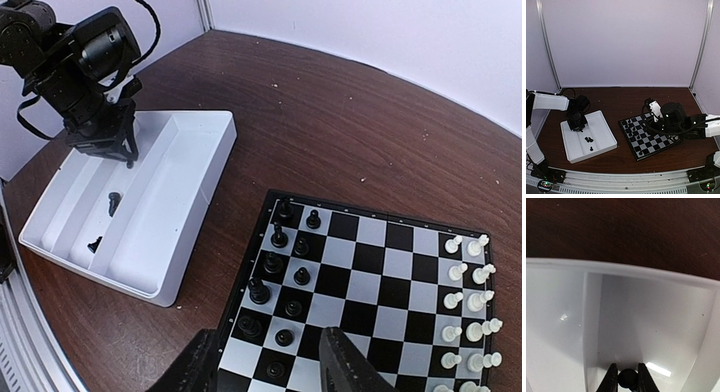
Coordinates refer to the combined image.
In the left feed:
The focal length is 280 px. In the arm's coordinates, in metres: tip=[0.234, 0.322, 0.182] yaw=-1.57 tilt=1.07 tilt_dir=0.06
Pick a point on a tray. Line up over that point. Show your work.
Tray: at (175, 188)
Spot straight below the gripper: (288, 361)
Error right in the image: about -0.140 m
Error up in the image: about 0.213 m
Image right, in the arm's axes = (cos(yaw), sin(yaw)) = (cos(-1.57), sin(-1.57)) = (0.001, -1.000)
Image up, in the arm's axes = (-sin(yaw), cos(yaw)) = (1.000, 0.001)
Move = error right * image right + error up * image up = -0.140 * (0.001, -1.000) + 0.213 * (1.000, 0.001) = (0.213, 0.140) m
New position = tip + move = (0.234, 0.322) + (0.213, 0.140) = (0.447, 0.462) m
Distance to move = sqrt(0.213^2 + 0.140^2) = 0.255 m
Already lined up (within 0.02 m)? 0.255 >= 0.02, so no
